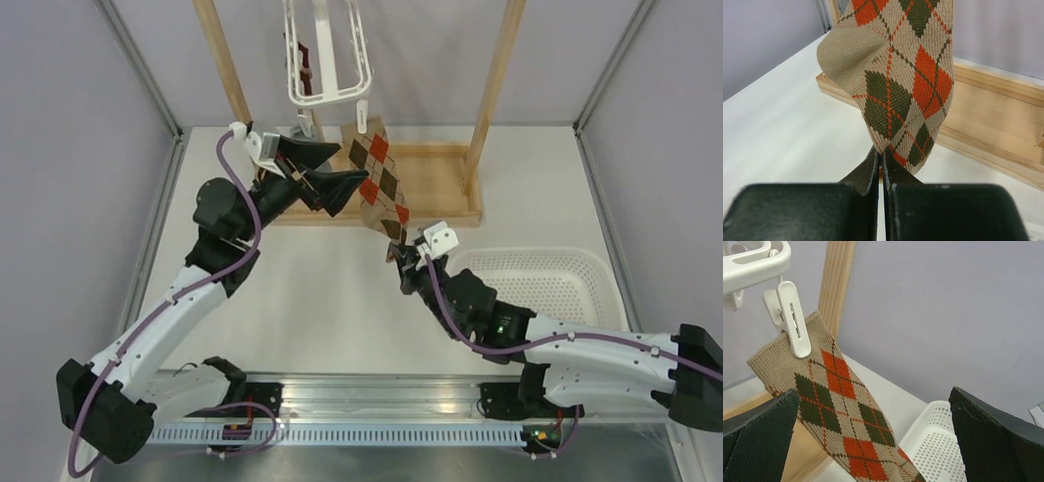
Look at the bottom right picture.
The small white clip located at column 793, row 320 has a depth from the camera of 178 mm.
Of the spot at column 918, row 359 and the spot at column 742, row 259, the more remote from the camera is the spot at column 918, row 359.
The spot at column 924, row 451 is at a depth of 664 mm.
The estimated distance from the small white clip located at column 793, row 320 to the spot at column 801, row 474 is 388 mm.
By my estimate, the spot at column 996, row 350 is 747 mm from the camera.
